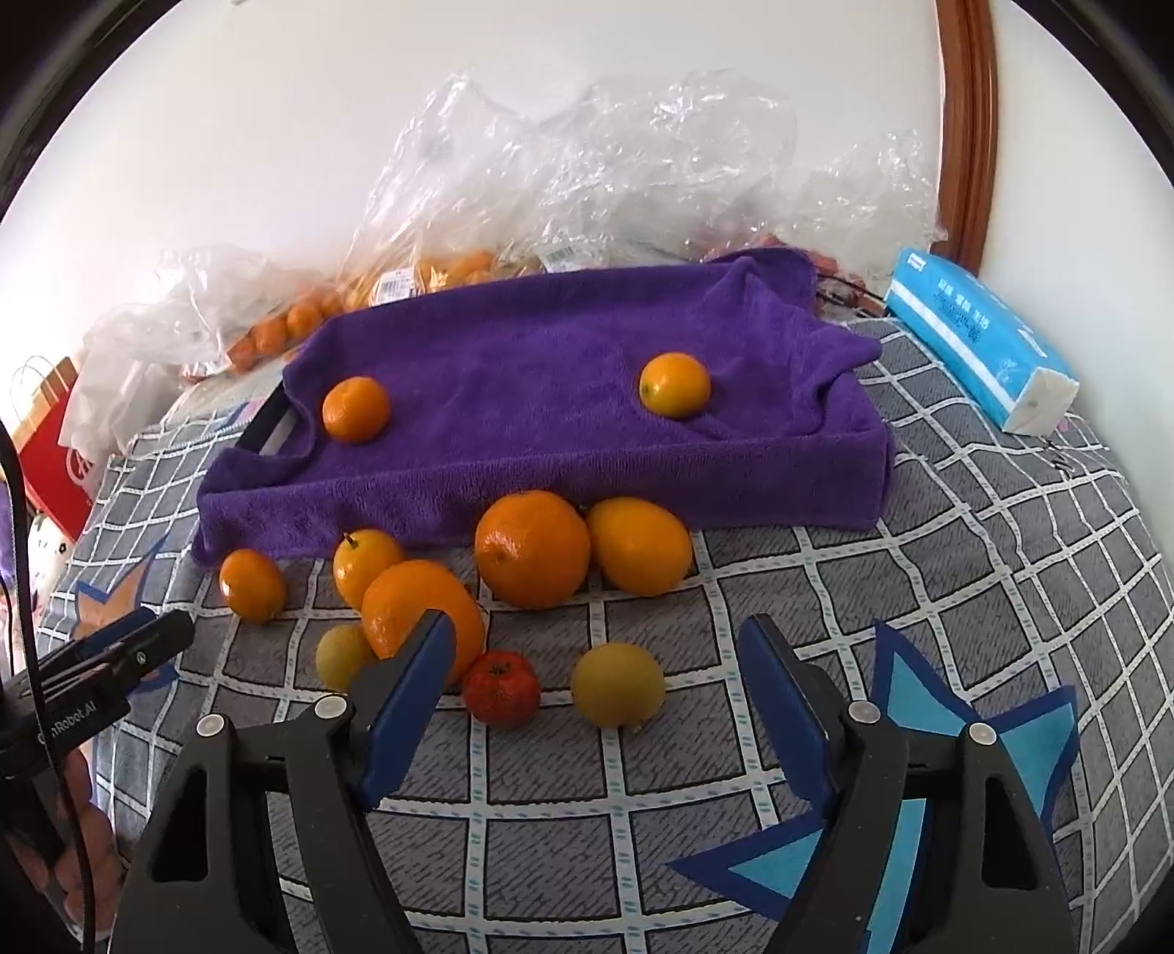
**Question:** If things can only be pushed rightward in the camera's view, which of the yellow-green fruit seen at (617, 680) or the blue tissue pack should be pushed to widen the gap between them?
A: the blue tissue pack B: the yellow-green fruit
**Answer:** A

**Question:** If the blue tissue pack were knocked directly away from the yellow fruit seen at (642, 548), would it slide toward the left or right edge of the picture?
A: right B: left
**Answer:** A

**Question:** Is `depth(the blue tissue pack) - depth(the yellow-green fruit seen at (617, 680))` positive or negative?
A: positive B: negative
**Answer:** A

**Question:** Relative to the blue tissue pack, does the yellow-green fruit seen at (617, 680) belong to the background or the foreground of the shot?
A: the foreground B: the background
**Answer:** A

